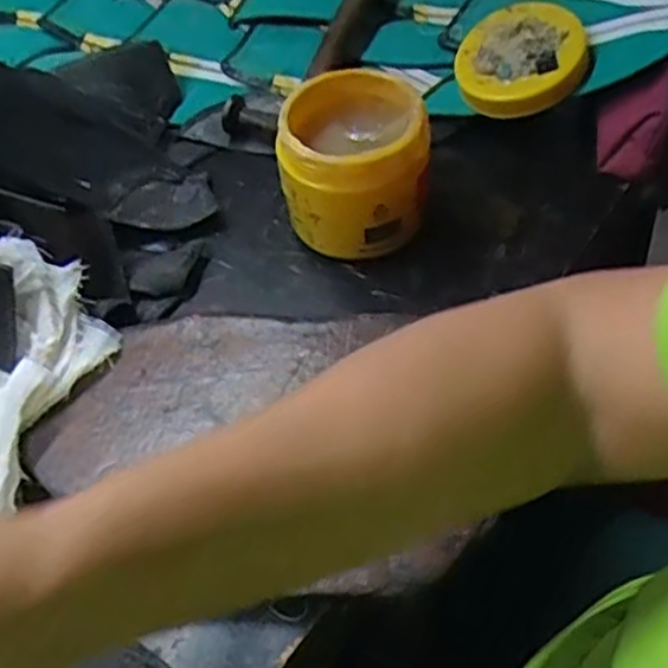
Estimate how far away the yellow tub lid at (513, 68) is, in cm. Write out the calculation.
Opposite edges: (453, 61), (589, 60)
True span ≈ 9.9 cm
Span in pixels = sqrt((589 - 453)^2 + (61 - 60)^2) = 136 px
Focal length ≈ 780 px
Distance from the camera = focal length * true span / span in pixels = 780 * 9.9 / 136 = 56.8 cm
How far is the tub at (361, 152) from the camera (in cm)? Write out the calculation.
Opposite edges: (355, 67), (354, 260)
True span ≈ 12.6 cm
Span in pixels = sqrt((355 - 354)^2 + (260 - 67)^2) = 193 px
Distance from the camera = focal length * true span / span in pixels = 780 * 12.6 / 193 = 50.9 cm
